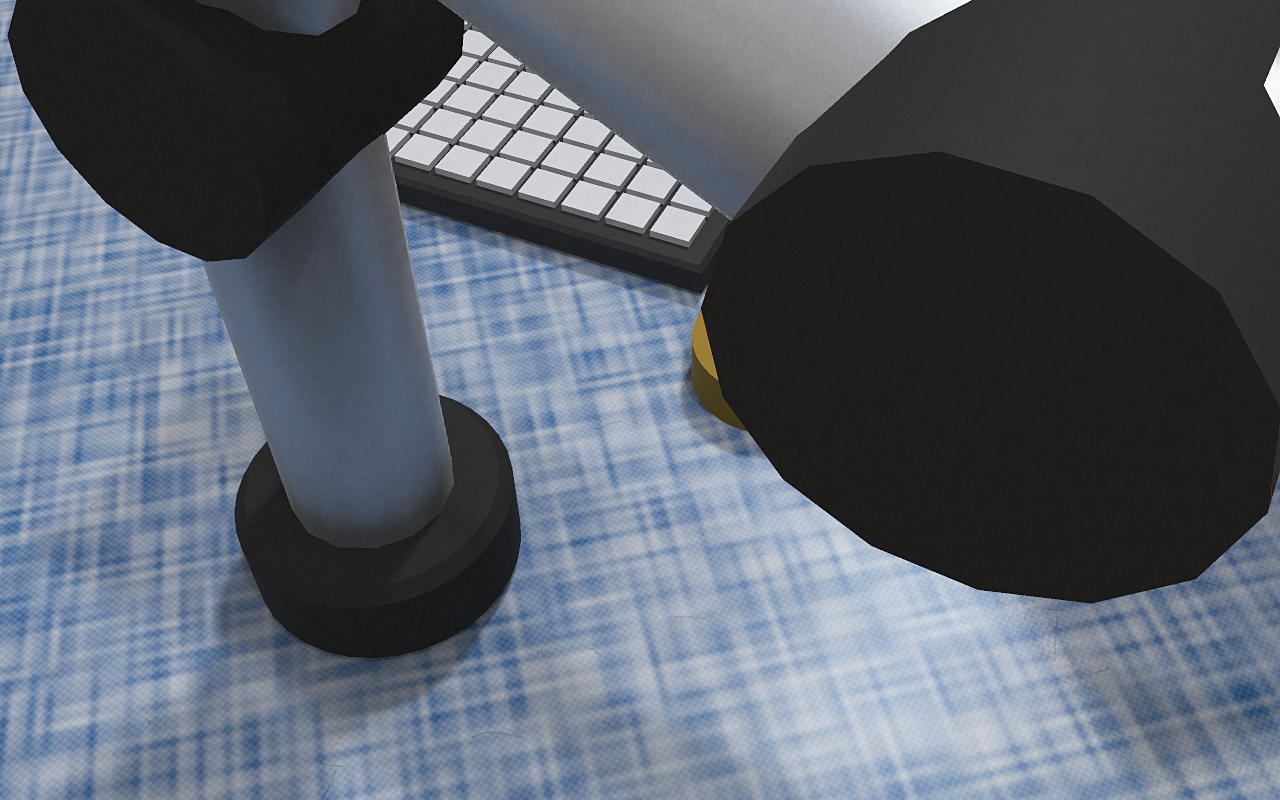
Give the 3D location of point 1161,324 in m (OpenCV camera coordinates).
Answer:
(0.049, -0.007, 0.122)

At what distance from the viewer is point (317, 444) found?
34.0 centimetres

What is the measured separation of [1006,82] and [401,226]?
0.209 m

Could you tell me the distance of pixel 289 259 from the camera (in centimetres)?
29.1

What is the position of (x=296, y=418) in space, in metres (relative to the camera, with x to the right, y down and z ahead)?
(-0.088, 0.005, 0.332)

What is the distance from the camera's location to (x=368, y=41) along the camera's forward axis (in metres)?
0.264

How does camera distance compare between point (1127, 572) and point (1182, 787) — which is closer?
point (1127, 572)

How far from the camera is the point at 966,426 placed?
144mm

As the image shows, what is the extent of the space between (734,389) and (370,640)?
0.247 m

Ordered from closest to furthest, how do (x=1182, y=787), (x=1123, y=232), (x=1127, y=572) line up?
(x=1123, y=232), (x=1127, y=572), (x=1182, y=787)

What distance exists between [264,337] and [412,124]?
24.9 cm

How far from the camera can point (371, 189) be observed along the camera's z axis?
29.4 centimetres

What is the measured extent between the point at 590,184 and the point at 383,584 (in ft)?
0.677

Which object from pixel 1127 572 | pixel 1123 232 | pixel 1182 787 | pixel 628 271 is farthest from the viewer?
pixel 628 271

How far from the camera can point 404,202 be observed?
20.81 inches

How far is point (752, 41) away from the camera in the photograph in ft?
0.499

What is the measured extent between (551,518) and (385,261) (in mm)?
139

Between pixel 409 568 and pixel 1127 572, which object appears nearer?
pixel 1127 572

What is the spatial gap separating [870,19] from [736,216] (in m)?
0.028

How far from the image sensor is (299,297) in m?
0.300

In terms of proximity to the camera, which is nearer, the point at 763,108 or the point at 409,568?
the point at 763,108

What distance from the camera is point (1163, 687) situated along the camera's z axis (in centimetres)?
37.8

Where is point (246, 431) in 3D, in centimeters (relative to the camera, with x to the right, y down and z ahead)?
(-13.7, 1.1, 45.1)
